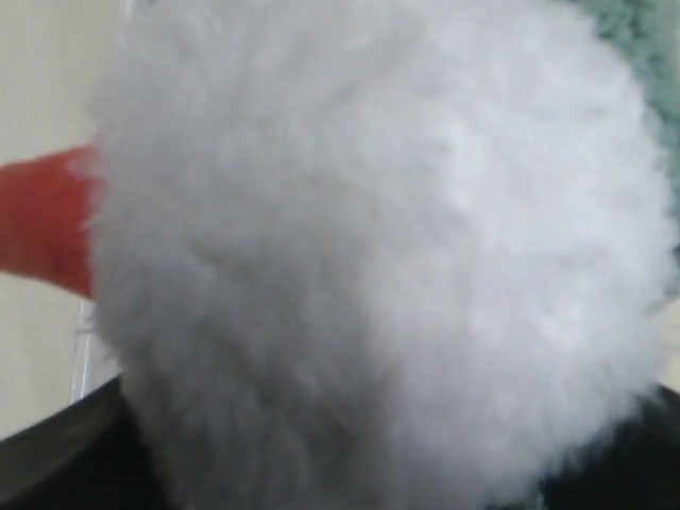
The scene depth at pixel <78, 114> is 22.8 centimetres.
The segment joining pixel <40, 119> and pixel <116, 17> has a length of 5.4 centimetres.
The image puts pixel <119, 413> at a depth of 7.8 centimetres.
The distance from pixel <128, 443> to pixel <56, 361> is 19.3 centimetres.
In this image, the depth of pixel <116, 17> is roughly 22.6 centimetres.
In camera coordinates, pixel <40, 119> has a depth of 22.6 centimetres.
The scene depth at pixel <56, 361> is 24.0 centimetres.
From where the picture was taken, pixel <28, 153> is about 22.6 centimetres away.
